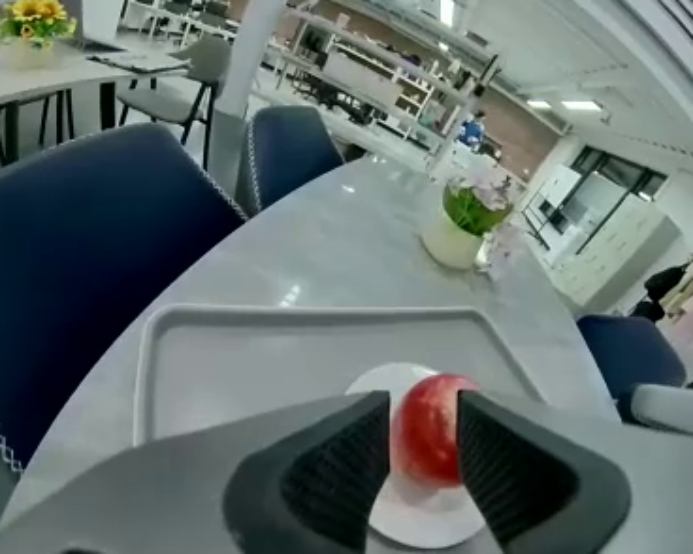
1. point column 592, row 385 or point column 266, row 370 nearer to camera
point column 266, row 370
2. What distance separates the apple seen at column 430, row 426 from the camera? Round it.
0.16m
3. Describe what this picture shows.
A gripper holds a red apple over a small white plate beside a grey tray on a pale table, with a potted plant, dark blue chairs and an open office-like room around it.
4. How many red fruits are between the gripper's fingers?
There is one red fruit between the gripper's fingers.
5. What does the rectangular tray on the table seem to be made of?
The tray seems to be made of plastic.
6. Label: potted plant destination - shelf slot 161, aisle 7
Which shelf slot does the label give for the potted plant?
The label gives shelf slot 161.
